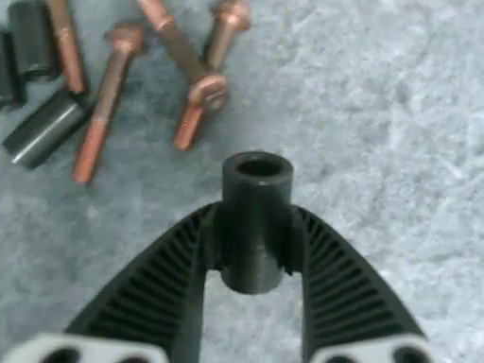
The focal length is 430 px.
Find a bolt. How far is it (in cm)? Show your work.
Location: (125, 37)
Endpoints: (91, 180), (128, 22)
Size in pixels = √((128 - 91)² + (180 - 22)²) = 162 px
Actual size ≈ 7.3 cm
Depth = focal length · actual size / size in pixels = 430 · 7.3 / 162 = 19.4 cm
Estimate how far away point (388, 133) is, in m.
0.201
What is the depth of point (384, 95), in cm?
20.6
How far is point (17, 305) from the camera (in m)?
0.180
